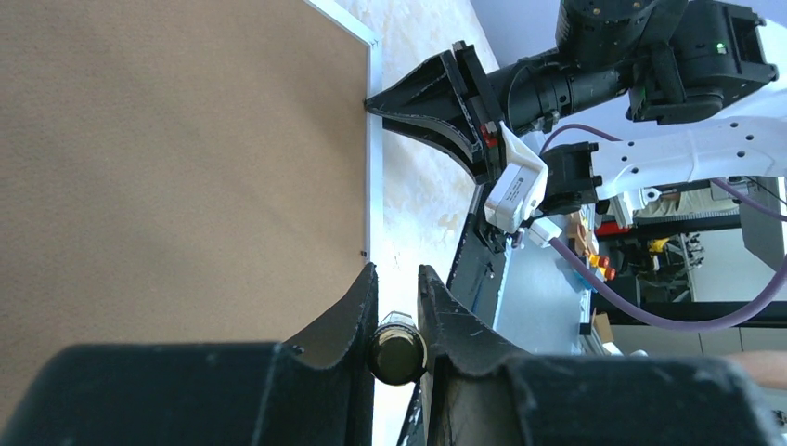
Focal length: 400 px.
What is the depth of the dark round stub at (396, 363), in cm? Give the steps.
Actual size ≈ 1.5 cm
Edge pixels: (396, 324), (396, 385)
Apparent size = 385 - 324 = 61 px
Depth = focal length · actual size / apparent size = 400 · 1.5 / 61 = 9.8 cm
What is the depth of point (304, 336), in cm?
8.6
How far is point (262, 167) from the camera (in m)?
0.276
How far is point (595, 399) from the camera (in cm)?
3.2
